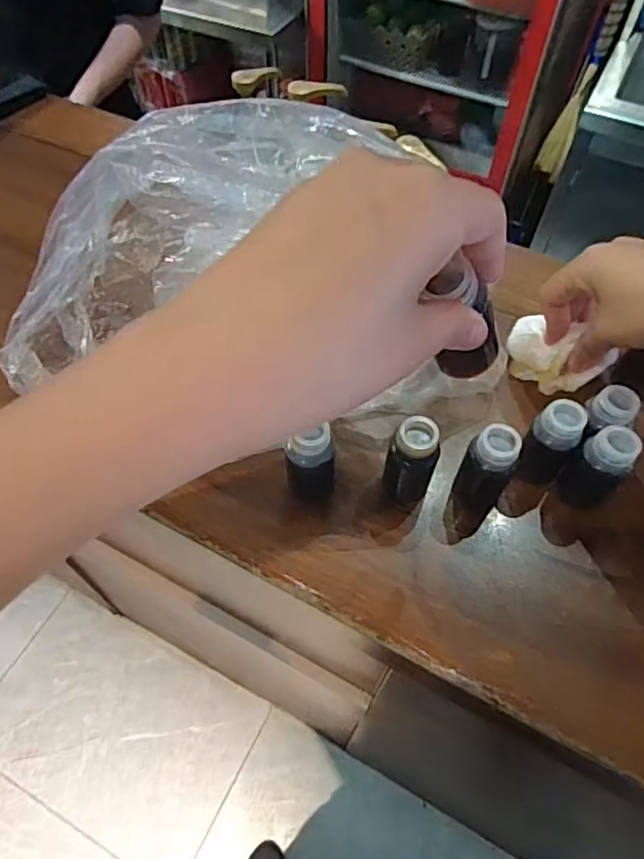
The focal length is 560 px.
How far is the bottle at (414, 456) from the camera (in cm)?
32.7
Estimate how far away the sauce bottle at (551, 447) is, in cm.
33.4
